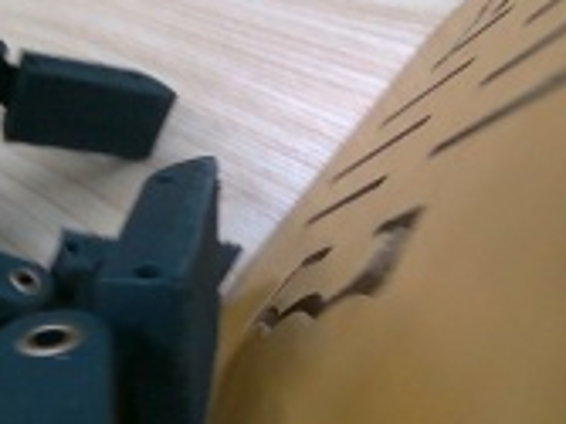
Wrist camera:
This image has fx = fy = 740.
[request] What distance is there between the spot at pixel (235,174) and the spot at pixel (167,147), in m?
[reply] 0.024 m
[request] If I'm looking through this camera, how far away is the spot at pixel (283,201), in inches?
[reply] 7.2 in
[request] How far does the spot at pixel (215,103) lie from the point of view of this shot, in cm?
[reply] 21.0 cm
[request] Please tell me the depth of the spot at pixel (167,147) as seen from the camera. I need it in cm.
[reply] 20.4 cm
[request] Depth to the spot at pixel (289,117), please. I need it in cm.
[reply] 20.1 cm
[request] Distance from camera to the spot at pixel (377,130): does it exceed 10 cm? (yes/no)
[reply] Yes
